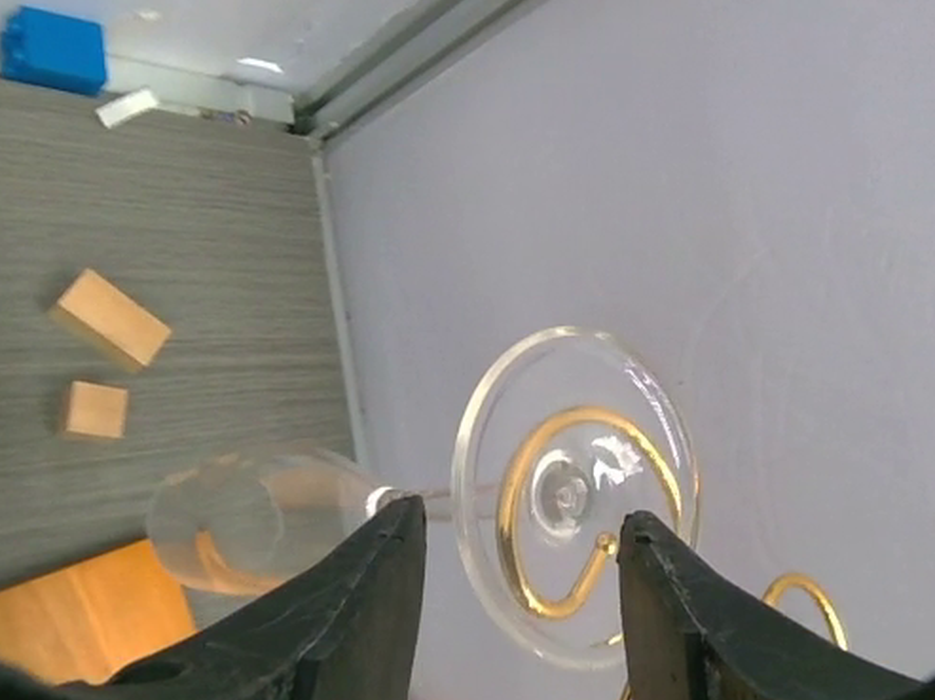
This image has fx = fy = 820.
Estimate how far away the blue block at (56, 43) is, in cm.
42.1
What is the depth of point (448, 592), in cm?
52.1
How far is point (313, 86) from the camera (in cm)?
54.0
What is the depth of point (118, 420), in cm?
40.8
